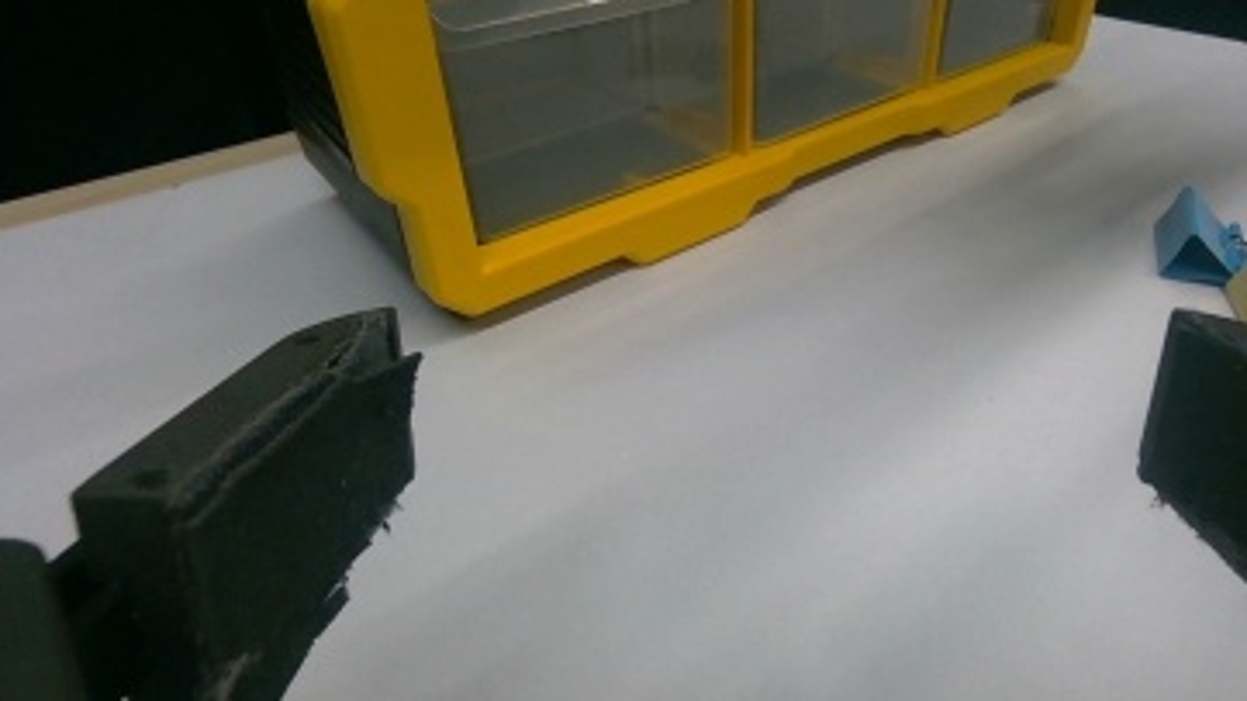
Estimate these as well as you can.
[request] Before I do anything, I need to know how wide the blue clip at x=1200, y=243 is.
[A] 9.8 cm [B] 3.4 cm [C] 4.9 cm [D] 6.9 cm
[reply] [B]
